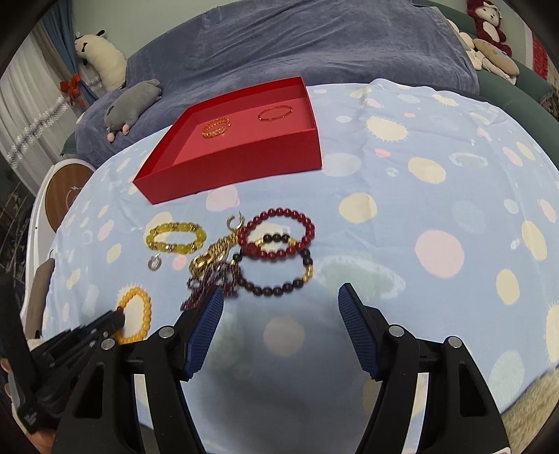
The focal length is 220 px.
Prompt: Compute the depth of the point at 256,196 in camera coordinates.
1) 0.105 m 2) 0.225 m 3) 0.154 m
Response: 2

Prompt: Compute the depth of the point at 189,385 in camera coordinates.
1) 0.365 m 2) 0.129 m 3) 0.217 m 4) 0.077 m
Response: 2

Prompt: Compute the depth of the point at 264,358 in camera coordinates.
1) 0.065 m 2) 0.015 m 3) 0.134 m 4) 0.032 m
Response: 3

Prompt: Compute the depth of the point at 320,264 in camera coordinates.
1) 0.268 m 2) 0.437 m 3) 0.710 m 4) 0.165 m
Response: 4

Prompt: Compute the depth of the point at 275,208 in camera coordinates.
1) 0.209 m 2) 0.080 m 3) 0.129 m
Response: 1

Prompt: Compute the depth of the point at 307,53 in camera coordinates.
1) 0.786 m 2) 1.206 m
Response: 1

